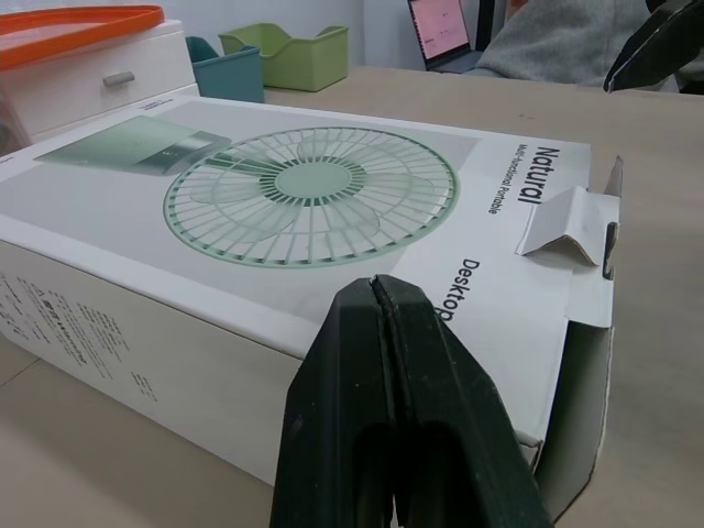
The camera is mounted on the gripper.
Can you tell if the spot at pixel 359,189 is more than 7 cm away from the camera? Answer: Yes
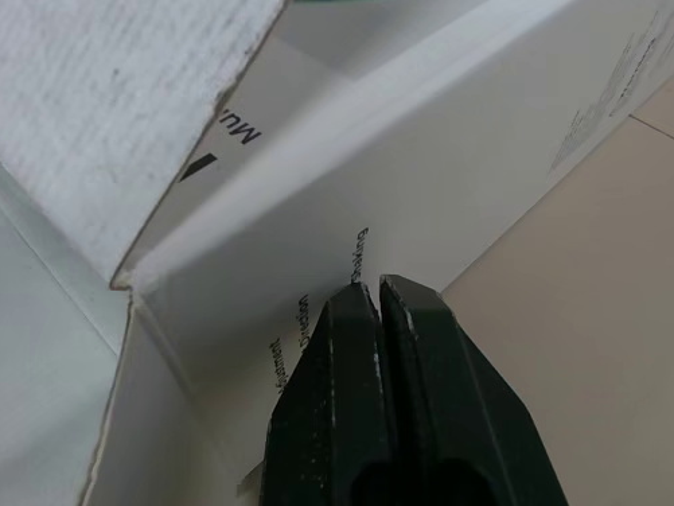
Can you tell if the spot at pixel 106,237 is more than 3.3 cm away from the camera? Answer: Yes
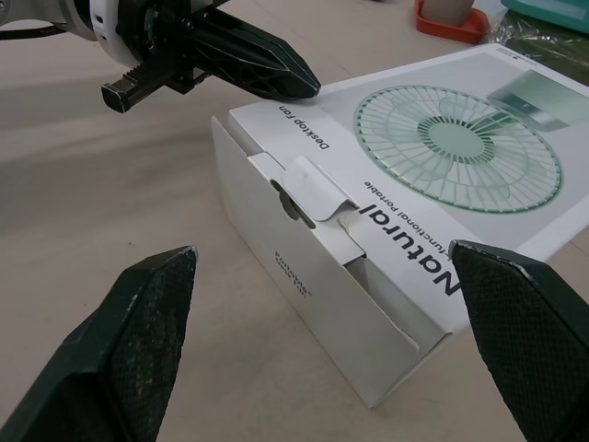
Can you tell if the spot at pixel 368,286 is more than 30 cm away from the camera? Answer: No
